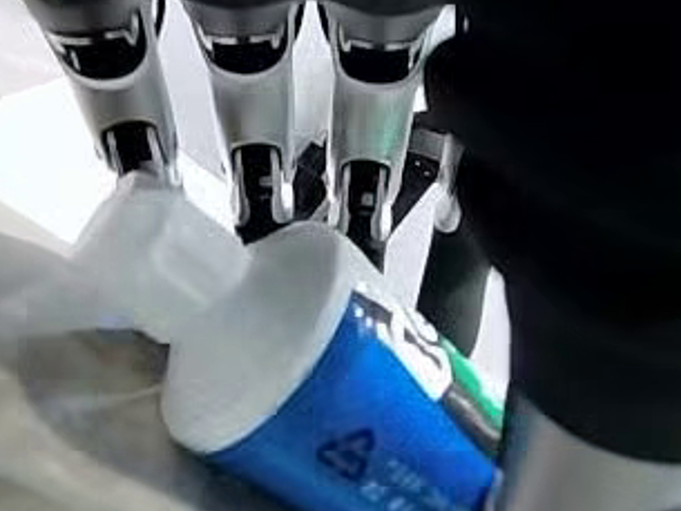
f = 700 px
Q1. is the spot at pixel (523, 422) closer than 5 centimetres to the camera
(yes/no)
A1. no

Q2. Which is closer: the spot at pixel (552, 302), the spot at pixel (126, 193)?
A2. spot at pixel (552, 302)

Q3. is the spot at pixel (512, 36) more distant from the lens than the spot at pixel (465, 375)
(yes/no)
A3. no

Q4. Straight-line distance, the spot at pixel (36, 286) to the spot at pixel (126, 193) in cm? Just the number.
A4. 2.7

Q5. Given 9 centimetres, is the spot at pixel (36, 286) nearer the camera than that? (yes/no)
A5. no

